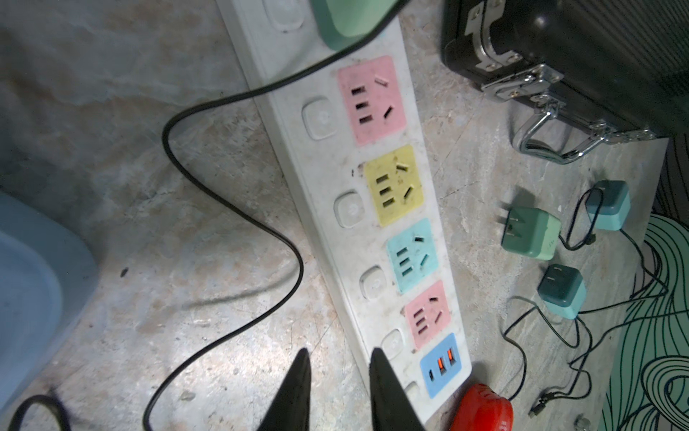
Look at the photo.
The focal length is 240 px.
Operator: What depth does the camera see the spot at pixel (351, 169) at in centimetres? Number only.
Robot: 12.0
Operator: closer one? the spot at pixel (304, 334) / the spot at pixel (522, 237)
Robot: spot at pixel (304, 334)
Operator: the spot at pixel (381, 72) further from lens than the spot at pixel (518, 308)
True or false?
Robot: false
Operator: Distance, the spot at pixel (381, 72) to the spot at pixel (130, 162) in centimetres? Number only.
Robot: 12.2
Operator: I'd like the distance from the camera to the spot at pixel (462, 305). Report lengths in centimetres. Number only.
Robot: 21.9
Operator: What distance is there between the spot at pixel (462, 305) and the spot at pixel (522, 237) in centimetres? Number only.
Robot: 8.0
